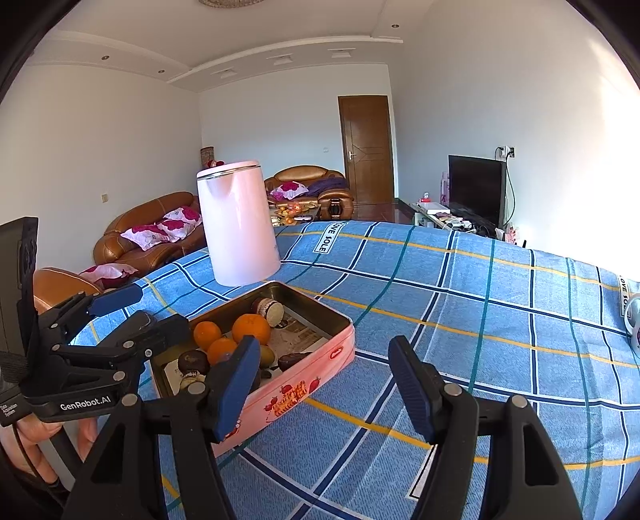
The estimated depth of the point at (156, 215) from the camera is 92.4 in.
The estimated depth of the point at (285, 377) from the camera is 7.4 in.
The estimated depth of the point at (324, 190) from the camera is 133.3 in.
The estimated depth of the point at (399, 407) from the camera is 7.5 in.
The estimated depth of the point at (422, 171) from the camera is 113.6 in.
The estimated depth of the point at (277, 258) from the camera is 18.5 in.
